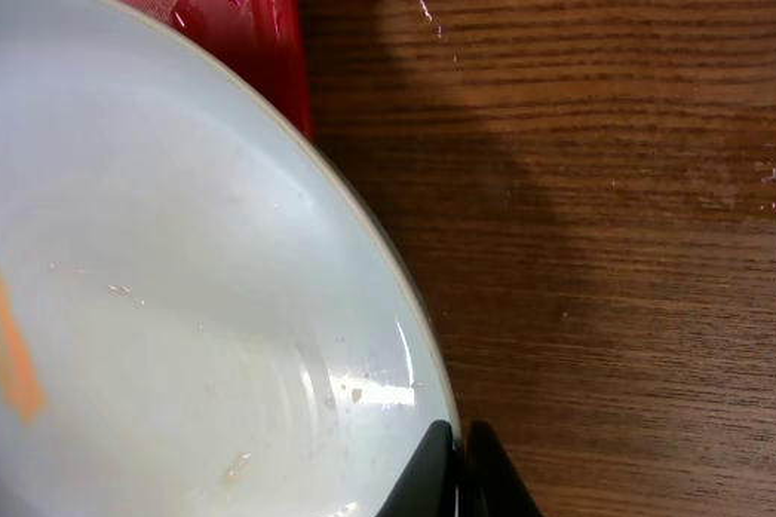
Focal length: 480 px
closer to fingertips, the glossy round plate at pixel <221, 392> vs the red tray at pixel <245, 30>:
the glossy round plate
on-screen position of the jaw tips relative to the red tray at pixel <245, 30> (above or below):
below
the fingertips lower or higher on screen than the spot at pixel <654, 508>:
higher
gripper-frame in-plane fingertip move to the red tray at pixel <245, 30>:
47 mm left; 74 mm up
